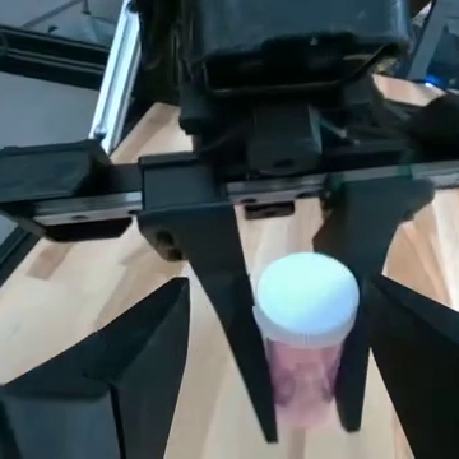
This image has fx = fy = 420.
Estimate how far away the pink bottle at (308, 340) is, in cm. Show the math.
True size ≈ 2.3 cm
Edges: (259, 328), (340, 349)
Size in the image = √((340 − 259)² + (349 − 328)²) = 84 px
Depth = focal length × true size ÷ size in the image = 420 × 2.3 ÷ 84 = 11.5 cm
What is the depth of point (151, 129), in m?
0.388
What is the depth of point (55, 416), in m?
0.042
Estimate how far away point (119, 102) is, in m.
0.347
